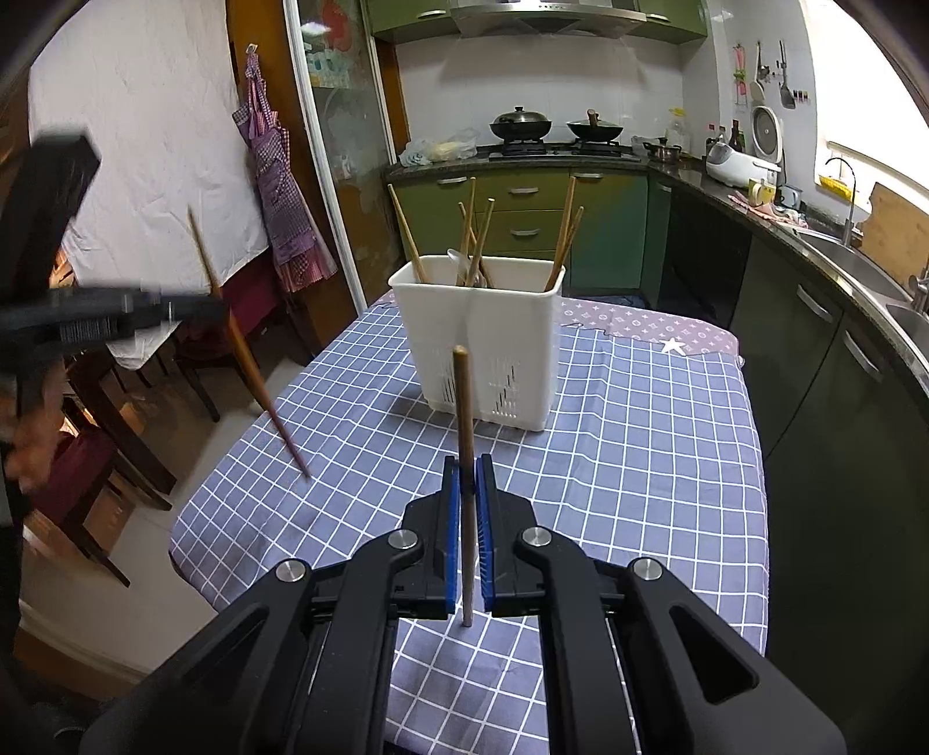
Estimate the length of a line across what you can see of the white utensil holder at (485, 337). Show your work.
True size: about 13.8 cm
Opposite edges: (406, 336), (558, 347)
Size in the image = sqrt((558 - 406)^2 + (347 - 336)^2) = 152 px
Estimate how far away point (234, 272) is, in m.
1.038
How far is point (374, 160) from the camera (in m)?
1.433
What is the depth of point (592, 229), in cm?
158.7
